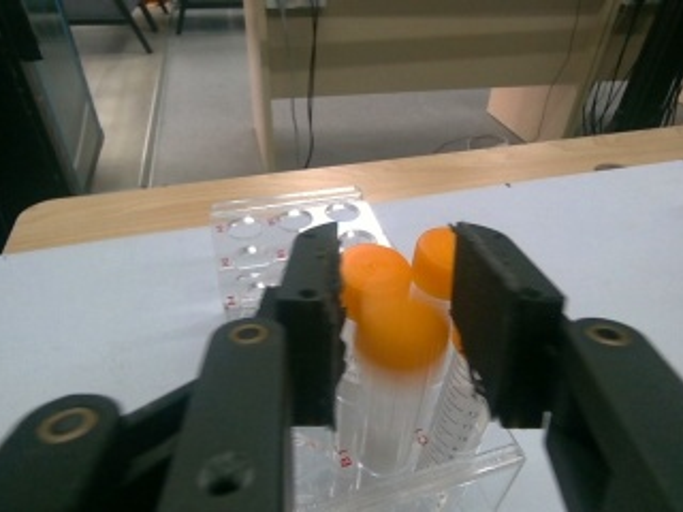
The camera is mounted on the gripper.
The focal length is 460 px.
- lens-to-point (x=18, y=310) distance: 0.9 feet
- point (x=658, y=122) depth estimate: 4.4 feet
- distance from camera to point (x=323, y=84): 4.7 feet
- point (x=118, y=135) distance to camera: 6.5 feet
